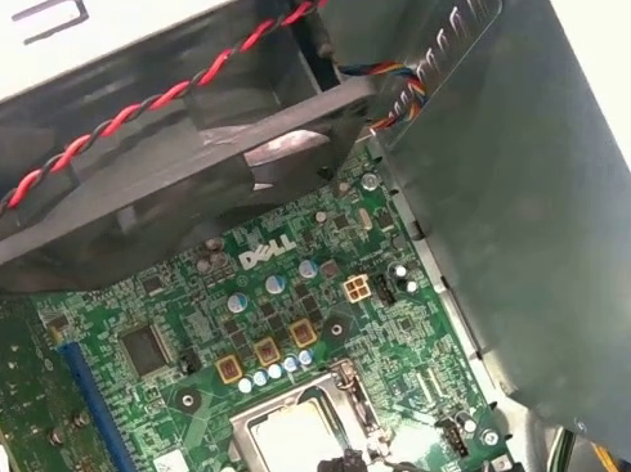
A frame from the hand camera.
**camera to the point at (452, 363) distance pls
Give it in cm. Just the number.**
23.7

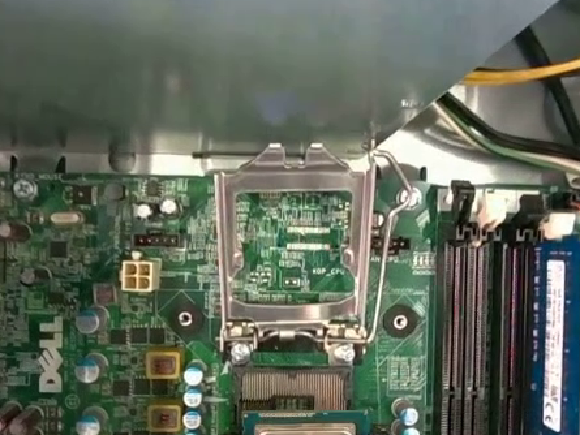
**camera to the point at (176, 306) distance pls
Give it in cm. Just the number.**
17.6

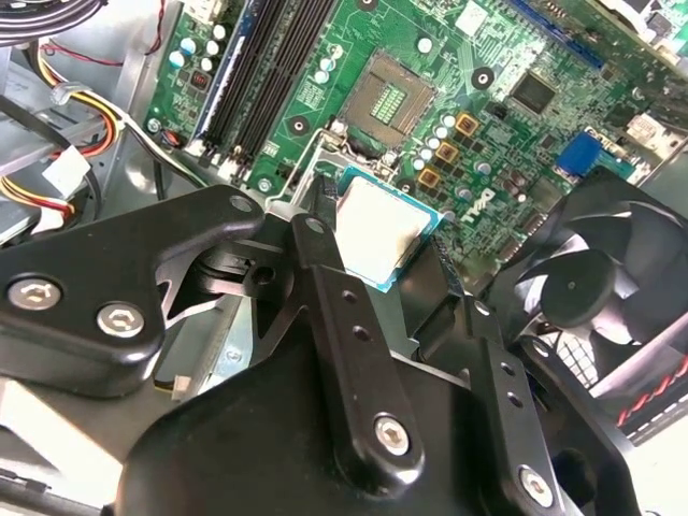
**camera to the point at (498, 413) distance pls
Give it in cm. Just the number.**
7.9

